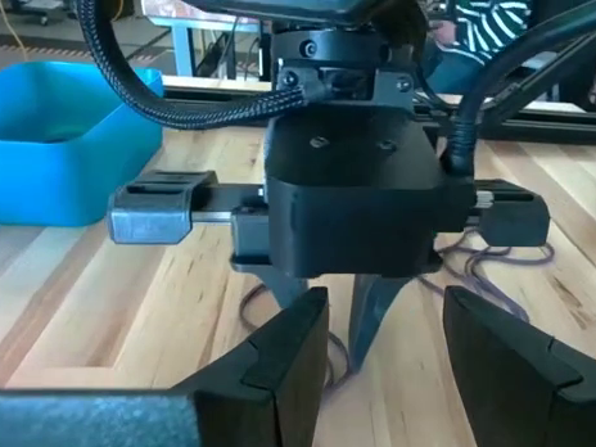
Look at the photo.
**Is the blue basket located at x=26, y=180 less than 20 cm from the gripper's fingertips?
(A) Yes (B) No**
(B)

